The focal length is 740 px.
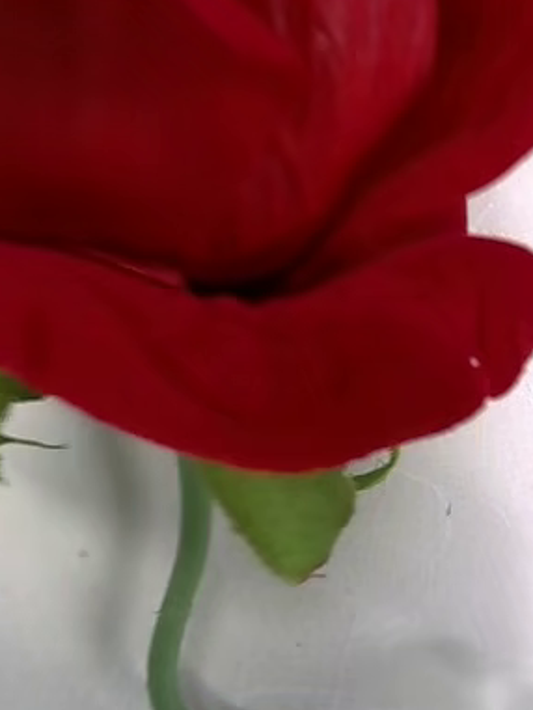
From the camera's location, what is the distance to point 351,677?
11.2 cm

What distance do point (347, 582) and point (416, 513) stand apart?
14 millimetres

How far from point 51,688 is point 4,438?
38mm

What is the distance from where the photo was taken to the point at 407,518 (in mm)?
111

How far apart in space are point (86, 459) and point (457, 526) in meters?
0.06

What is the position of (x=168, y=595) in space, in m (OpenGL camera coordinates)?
(-0.014, -0.035, -0.106)

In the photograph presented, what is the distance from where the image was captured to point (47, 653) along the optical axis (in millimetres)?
104

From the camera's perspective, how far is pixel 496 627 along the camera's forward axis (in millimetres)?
115

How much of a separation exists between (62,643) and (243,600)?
27 millimetres

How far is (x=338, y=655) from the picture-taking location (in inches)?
4.38

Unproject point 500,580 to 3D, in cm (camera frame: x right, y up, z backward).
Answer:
(3.5, -3.4, -11.4)

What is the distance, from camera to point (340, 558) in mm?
110

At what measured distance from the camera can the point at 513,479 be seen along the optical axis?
4.45 inches

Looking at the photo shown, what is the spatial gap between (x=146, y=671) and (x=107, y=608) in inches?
0.45

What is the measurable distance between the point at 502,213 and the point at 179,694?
85mm

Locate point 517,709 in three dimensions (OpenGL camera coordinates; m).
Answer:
(0.038, -0.055, -0.117)

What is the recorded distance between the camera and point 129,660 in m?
0.11

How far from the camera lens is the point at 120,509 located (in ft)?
0.34
